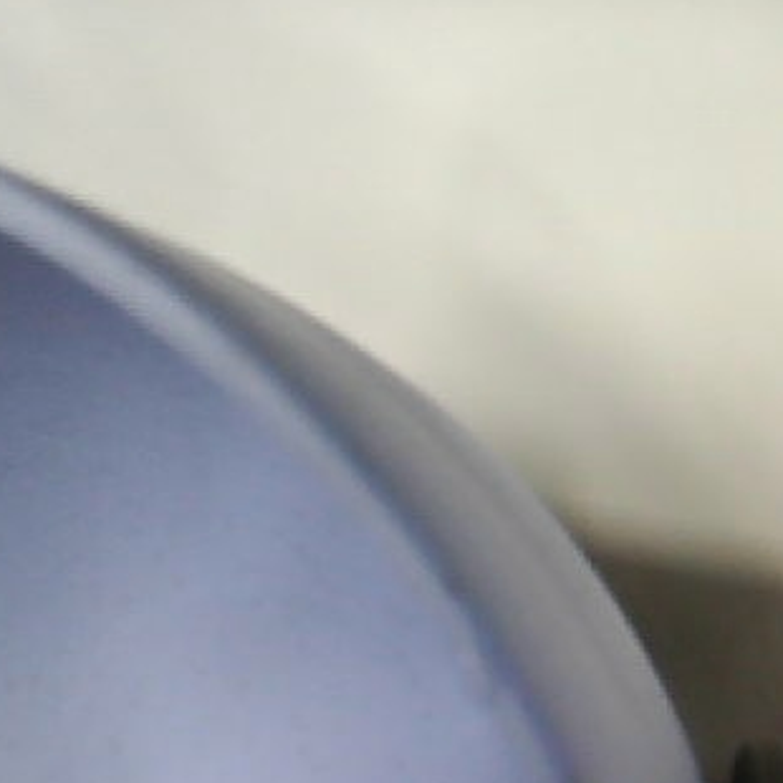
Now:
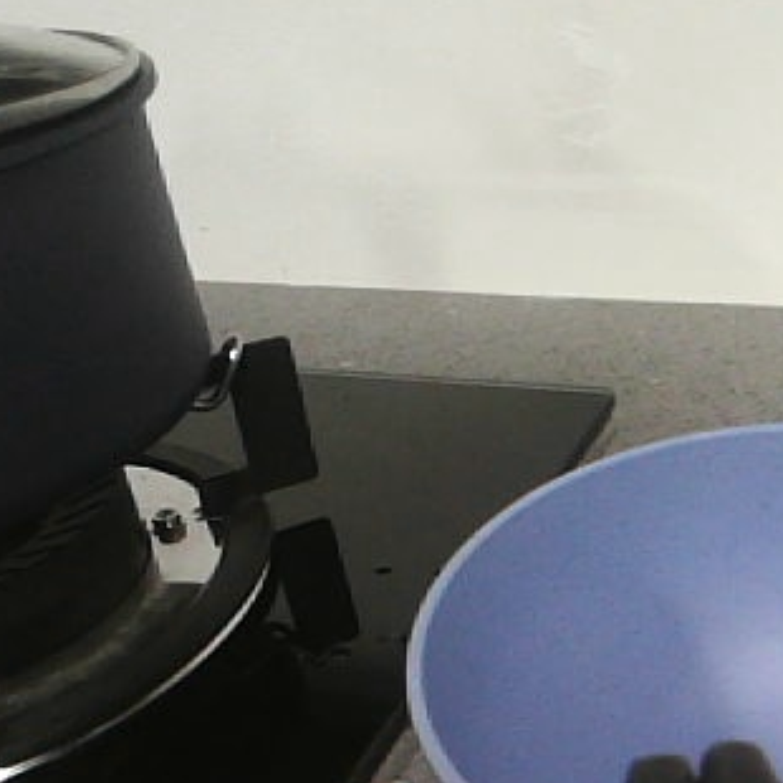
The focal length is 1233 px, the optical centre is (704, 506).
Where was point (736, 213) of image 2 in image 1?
out of view
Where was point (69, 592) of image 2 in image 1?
out of view
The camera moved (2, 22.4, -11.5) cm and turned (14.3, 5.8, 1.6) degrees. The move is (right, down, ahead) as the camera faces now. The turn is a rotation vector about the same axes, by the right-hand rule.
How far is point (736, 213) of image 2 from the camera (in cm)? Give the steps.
Same point in image 1: out of view, so can't triangulate
Depth ≈ 54.5 cm
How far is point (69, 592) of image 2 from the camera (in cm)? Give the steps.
Same point in image 1: out of view, so can't triangulate
Depth ≈ 32.9 cm
